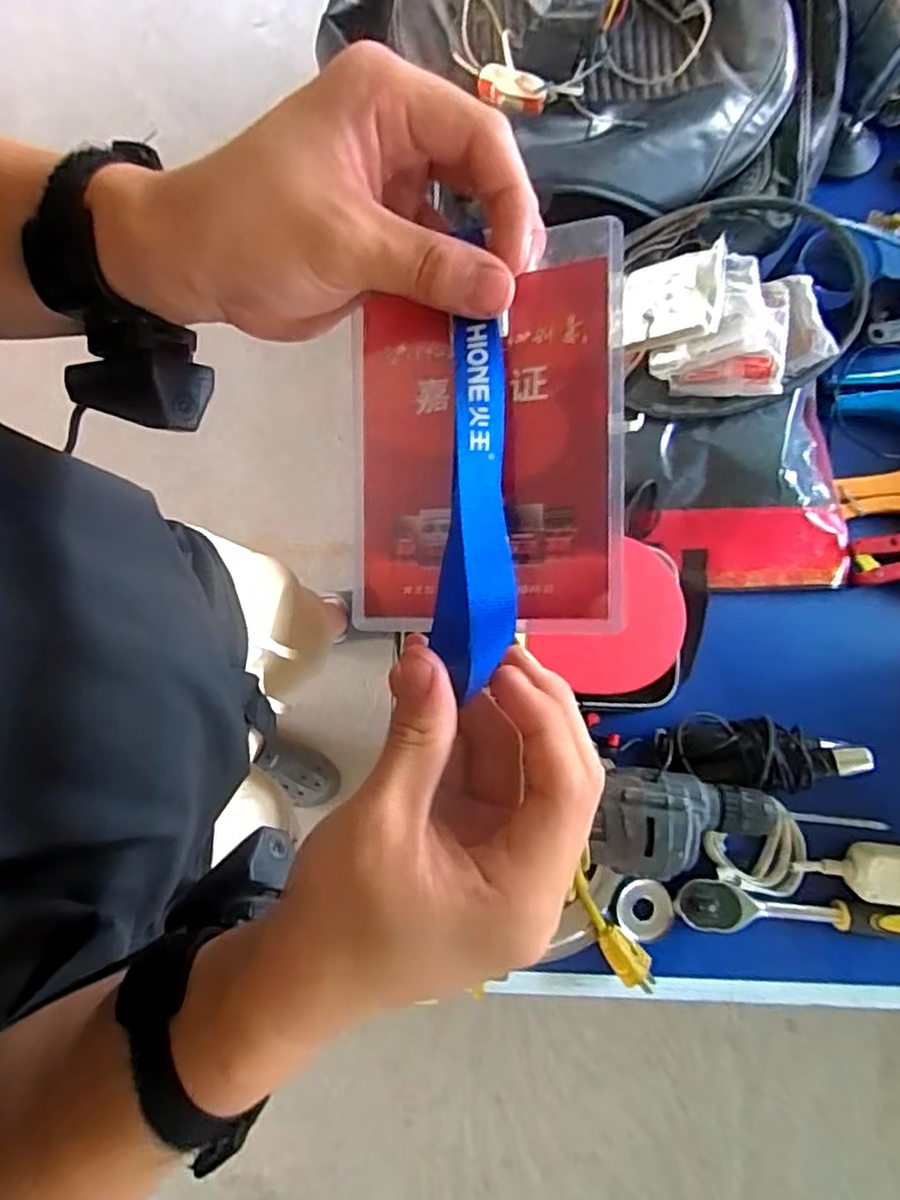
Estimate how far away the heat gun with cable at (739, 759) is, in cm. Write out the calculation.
Edges: (604, 753), (875, 767)
Physical size ≈ 23.8 cm
Size in the image = √((875 - 604)² + (767 - 753)²) = 271 px
Focal length ≈ 660 px
Depth = focal length · physical size / size in the image = 660 · 23.8 / 271 = 58.0 cm
